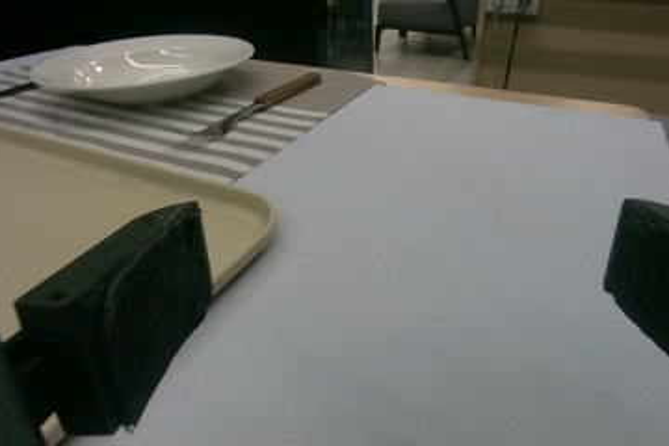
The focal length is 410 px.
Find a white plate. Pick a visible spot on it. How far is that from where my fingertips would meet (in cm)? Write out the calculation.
Where the fingertips would meet: at (410, 246), depth ≈ 11.2 cm
White plate: at (144, 62), depth ≈ 48.3 cm
Ahead = object depth − fingertip depth = 48.3 − 11.2 = 37.1 cm
Right of the fingertips ≈ -29.1 cm
Down from the fingertips ≈ -20.0 cm
Straight-line distance = √(ahead² + right² + down²) = √(37.1² + (-29.1)² + (-20.0)²) = 51.2 cm
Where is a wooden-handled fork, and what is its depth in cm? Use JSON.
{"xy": [259, 101], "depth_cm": 39.5}
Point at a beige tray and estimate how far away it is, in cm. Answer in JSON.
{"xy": [97, 203], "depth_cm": 25.7}
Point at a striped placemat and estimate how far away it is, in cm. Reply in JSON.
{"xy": [171, 131], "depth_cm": 35.7}
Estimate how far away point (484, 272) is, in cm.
20.7
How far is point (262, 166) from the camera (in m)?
0.303
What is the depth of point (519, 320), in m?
0.181
